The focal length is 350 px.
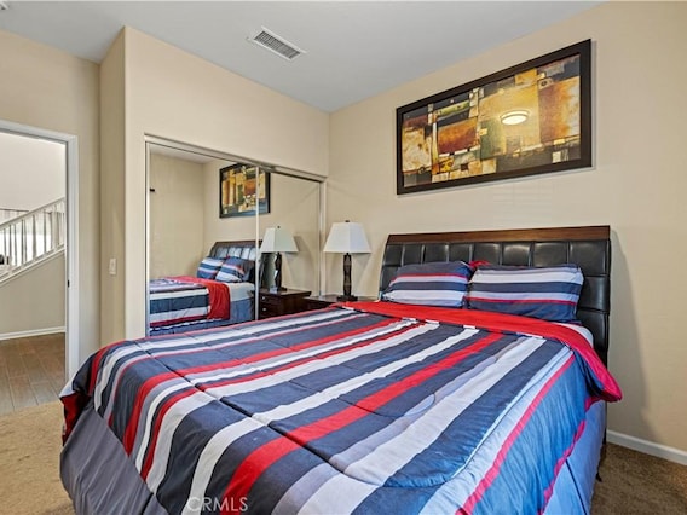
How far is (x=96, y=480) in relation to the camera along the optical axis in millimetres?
1361

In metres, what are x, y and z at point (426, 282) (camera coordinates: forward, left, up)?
(2.53, -0.61, -0.18)

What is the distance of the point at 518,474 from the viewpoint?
2.58 ft

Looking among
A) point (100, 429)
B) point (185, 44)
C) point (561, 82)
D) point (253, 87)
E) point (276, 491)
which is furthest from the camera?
point (253, 87)

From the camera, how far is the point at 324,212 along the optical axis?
411cm

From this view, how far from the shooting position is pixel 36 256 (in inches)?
207

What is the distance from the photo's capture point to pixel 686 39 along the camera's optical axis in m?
1.93

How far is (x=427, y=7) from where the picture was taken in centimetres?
229

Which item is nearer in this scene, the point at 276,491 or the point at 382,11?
the point at 276,491

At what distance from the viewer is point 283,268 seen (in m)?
3.80

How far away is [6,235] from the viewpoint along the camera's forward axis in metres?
5.21

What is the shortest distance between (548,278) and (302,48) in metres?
2.48

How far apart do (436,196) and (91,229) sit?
296 centimetres

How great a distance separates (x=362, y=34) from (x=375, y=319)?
208 cm

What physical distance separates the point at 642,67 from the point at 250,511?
294 cm

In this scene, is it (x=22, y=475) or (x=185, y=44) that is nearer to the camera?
(x=22, y=475)

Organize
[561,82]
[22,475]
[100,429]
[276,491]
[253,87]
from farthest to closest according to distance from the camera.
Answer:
[253,87] > [561,82] > [22,475] > [100,429] > [276,491]

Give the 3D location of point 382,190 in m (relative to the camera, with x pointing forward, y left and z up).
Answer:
(3.50, -0.40, 0.67)

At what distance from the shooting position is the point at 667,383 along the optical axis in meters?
1.98

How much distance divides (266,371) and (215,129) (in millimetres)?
2500

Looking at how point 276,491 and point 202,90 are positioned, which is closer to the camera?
point 276,491

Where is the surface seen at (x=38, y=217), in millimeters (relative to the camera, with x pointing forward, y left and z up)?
(5605, 4687, 624)

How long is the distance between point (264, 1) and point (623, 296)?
2965mm
